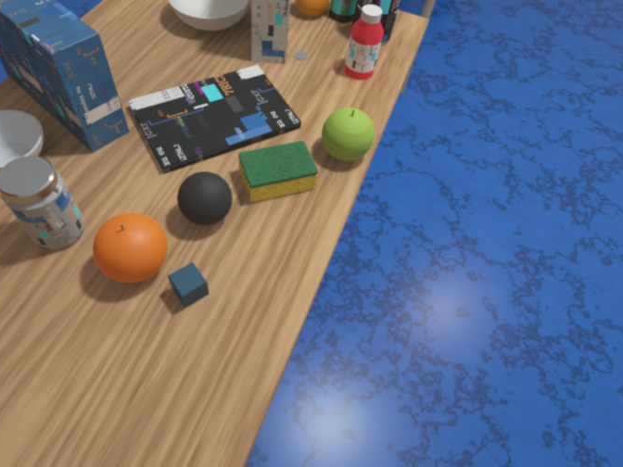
Euclidean distance the jar located at (40, 201) to the book located at (212, 117):
10.9 inches
closest between the book located at (212, 117) and the jar located at (40, 201):
the jar
distance camera to the surface at (24, 23):
20.3 inches
the surface at (404, 415) camera range:
44.4 inches
